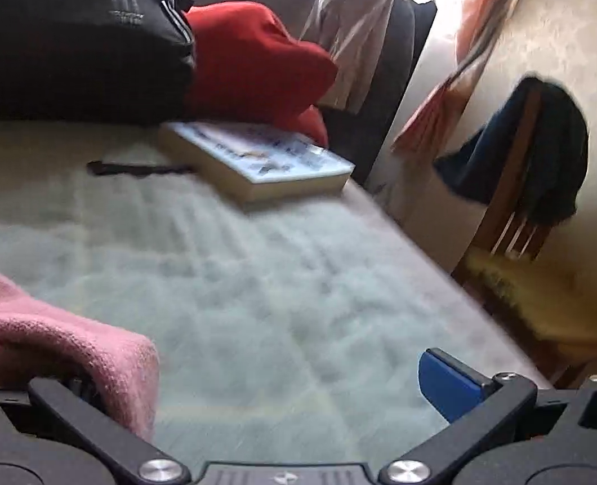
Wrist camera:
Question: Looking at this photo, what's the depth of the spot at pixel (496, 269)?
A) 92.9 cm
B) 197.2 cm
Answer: A

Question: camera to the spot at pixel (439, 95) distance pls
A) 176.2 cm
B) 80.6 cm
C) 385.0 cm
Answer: A

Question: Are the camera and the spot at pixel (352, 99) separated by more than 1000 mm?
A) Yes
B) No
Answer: A

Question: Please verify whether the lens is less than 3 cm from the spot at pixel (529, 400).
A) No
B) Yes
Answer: A

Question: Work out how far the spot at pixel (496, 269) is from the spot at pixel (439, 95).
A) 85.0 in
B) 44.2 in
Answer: B

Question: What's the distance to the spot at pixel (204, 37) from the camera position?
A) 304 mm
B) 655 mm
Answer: B

